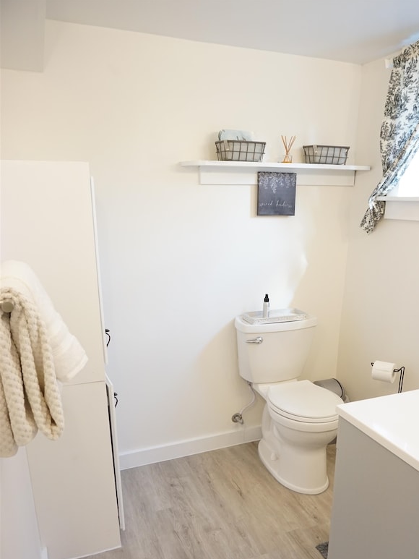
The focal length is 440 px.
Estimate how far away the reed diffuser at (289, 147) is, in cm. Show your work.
Opposite edges: (286, 136), (286, 163)
Real size: about 14.8 cm
Size in the image = 163 - 136 = 27 px
Distance = focal length * real size / size in the image = 440 * 14.8 / 27 = 241.2 cm
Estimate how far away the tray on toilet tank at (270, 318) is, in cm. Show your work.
Opposite edges: (241, 319), (306, 314)
Real size: about 36.8 cm
Size in the image = sqrt((306 - 241)^2 + (319 - 314)^2) = 65 px
Distance = focal length * real size / size in the image = 440 * 36.8 / 65 = 249.1 cm
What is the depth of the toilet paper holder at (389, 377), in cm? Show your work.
Opposite edges: (371, 375), (404, 375)
Real size: about 17.6 cm
Size in the image = 404 - 371 = 33 px
Distance = focal length * real size / size in the image = 440 * 17.6 / 33 = 234.7 cm
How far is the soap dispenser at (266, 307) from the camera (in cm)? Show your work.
Opposite edges: (266, 293), (266, 318)
Real size: about 13.7 cm
Size in the image = 318 - 293 = 25 px
Distance = focal length * real size / size in the image = 440 * 13.7 / 25 = 241.1 cm
